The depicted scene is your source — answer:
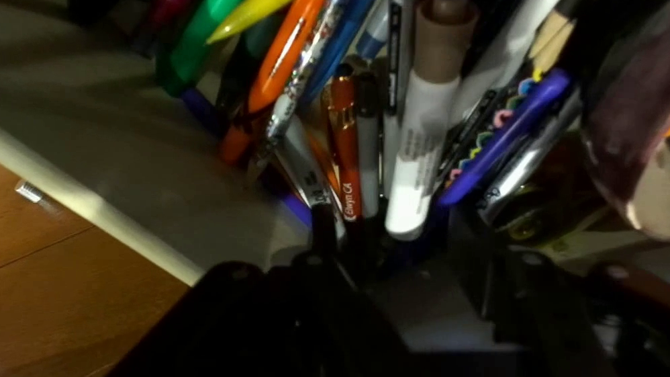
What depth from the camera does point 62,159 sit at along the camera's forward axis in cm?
13.6

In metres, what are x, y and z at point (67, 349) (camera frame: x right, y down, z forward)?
(-0.130, 0.078, 0.232)

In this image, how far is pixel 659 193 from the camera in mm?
179

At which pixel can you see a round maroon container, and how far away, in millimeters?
(644, 99), 139 millimeters

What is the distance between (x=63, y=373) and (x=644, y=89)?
0.254 m

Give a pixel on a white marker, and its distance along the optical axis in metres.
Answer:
(424, 138), 0.179 metres

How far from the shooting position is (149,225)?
0.517 feet

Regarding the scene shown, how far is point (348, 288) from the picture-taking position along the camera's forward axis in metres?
0.108

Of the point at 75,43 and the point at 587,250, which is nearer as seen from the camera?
the point at 75,43

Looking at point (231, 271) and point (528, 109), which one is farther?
point (528, 109)

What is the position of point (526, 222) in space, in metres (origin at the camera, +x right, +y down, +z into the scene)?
(0.087, 0.015, 0.232)

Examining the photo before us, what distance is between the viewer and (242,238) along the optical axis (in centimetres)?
20.1

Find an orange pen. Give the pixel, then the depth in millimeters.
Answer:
[291,38], 169 millimeters

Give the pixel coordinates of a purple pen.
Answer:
(505, 138)

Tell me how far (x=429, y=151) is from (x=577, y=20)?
0.062 metres

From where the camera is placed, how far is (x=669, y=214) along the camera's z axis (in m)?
0.179

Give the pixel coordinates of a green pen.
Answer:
[227,5]

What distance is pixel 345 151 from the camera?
21.3 centimetres

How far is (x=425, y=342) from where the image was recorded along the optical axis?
0.230 meters

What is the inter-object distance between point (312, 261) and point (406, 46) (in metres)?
0.088

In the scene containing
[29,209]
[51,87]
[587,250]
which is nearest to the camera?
[51,87]

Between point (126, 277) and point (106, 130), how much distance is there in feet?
0.365
